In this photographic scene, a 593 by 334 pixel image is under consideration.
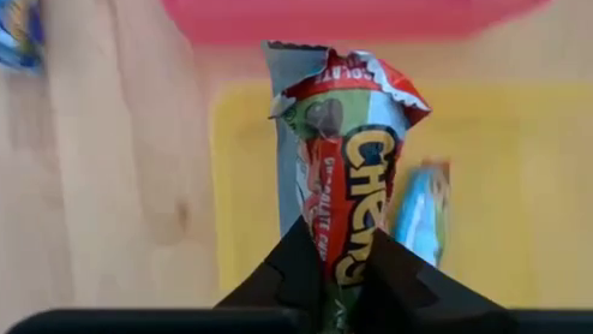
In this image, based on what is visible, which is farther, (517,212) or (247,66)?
(517,212)

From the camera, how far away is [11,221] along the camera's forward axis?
0.237 metres

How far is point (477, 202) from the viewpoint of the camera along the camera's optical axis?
0.298m

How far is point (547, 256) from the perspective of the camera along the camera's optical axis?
0.303 m

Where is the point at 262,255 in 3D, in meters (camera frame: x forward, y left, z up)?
(0.265, 0.023, -0.060)

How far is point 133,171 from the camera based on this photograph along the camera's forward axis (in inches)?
10.02

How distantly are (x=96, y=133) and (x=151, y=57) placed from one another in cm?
6.4

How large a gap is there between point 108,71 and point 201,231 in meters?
0.124

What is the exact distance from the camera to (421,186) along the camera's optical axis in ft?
0.857

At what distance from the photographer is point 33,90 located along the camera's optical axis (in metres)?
0.247

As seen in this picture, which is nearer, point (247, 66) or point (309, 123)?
point (309, 123)

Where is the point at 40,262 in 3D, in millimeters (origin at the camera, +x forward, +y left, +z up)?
(238, 159, -59)

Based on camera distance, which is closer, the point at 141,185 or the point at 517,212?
the point at 141,185

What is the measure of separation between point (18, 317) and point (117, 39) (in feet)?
0.612

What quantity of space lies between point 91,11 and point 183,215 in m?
0.152

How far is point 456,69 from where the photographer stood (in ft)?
1.015

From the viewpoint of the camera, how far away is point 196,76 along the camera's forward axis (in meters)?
0.269

